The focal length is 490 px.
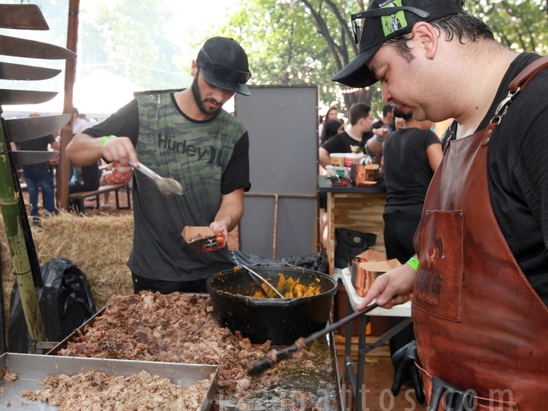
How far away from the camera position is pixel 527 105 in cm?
101

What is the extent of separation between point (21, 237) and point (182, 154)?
98cm

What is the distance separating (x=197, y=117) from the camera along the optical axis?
9.26 ft

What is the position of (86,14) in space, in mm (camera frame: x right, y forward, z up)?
(-22843, 59138, 23293)

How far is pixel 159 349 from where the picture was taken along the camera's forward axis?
1911mm

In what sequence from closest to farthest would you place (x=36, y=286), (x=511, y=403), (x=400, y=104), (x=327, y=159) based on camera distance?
(x=511, y=403)
(x=400, y=104)
(x=36, y=286)
(x=327, y=159)

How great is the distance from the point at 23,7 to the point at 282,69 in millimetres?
15767

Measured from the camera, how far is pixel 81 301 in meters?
4.02

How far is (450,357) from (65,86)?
15.2 ft

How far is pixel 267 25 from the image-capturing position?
15.6 meters

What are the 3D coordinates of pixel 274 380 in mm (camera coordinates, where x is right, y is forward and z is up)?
(3, 1744, -625)

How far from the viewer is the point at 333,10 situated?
10.5 metres

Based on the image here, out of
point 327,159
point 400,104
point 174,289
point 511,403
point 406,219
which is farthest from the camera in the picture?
point 327,159

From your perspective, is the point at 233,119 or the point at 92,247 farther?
the point at 92,247

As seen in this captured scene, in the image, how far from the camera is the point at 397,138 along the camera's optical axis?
167 inches

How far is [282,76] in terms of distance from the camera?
17.3m

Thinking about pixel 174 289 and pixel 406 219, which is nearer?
pixel 174 289

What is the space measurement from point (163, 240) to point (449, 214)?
187 cm

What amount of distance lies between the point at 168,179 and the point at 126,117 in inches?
20.8

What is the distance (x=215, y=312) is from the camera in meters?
2.08

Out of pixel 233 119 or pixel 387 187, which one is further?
pixel 387 187

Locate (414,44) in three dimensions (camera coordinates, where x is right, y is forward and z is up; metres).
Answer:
(0.37, 1.28, 0.42)

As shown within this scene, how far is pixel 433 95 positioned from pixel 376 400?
3.34 m
